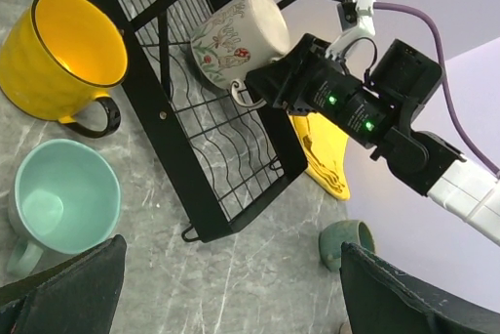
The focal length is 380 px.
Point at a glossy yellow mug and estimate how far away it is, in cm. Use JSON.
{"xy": [46, 55], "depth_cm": 29.1}
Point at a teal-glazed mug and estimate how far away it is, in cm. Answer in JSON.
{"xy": [65, 193], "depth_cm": 34.7}
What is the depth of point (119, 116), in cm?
34.2
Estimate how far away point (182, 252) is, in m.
0.464
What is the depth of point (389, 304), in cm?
9.7
